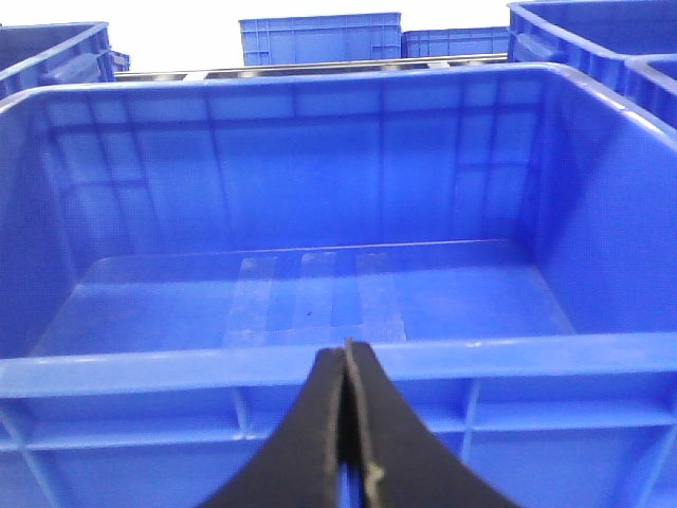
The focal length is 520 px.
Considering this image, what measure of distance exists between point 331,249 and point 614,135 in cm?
24.1

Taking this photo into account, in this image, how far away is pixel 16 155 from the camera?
37.2 cm

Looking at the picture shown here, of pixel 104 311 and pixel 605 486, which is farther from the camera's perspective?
pixel 104 311

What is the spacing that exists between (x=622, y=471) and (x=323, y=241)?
1.060 feet

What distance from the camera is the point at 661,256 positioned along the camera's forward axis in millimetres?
273

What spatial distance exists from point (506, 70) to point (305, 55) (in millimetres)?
856

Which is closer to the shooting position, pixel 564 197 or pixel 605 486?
pixel 605 486

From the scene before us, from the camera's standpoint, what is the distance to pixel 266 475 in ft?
0.225

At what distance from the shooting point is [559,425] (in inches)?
5.99

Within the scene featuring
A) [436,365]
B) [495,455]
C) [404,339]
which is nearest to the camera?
[436,365]

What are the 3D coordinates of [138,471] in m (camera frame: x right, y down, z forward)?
(-0.067, 0.075, 0.172)

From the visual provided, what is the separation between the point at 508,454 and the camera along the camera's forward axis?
0.166 metres

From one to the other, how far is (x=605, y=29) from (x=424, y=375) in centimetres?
66.7

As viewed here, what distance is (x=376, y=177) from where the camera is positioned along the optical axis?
0.435m

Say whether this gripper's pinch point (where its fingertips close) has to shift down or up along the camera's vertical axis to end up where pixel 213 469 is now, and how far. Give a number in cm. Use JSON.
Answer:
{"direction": "down", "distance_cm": 4.2}

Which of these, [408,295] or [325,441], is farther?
[408,295]

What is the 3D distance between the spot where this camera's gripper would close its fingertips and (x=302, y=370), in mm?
26

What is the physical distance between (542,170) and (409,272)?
0.133m

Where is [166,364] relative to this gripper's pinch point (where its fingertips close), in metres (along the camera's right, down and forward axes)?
(-0.050, 0.002, 0.028)

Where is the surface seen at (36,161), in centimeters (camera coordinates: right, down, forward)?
(-23.1, -6.2, 39.4)

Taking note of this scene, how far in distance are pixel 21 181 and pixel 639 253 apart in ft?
1.341

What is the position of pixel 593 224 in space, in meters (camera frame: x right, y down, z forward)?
(0.163, -0.012, 0.340)

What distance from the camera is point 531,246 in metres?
0.438

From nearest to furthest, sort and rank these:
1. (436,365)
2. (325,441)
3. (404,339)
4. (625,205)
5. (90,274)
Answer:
(325,441), (436,365), (625,205), (404,339), (90,274)

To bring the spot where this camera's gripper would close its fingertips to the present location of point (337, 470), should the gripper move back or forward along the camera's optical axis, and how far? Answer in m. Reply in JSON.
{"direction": "back", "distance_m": 0.044}

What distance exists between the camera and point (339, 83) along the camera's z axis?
394 millimetres

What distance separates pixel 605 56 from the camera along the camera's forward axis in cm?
41.6
